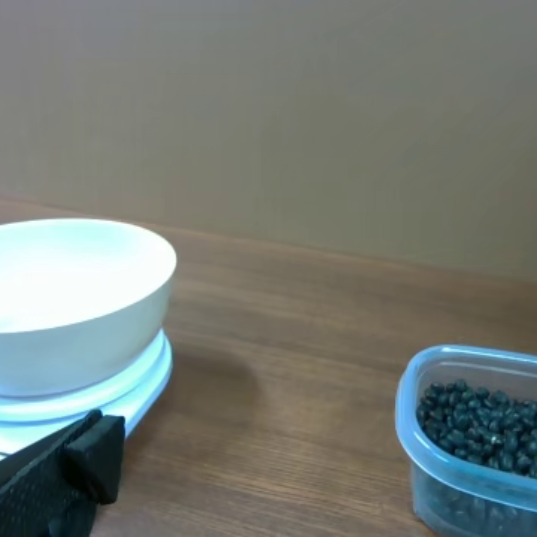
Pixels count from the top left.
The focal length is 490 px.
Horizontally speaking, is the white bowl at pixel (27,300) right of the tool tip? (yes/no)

No

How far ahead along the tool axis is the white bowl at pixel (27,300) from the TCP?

26.0 cm

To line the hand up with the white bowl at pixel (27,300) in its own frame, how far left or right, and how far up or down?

Left by 25.0 cm, down by 10.9 cm

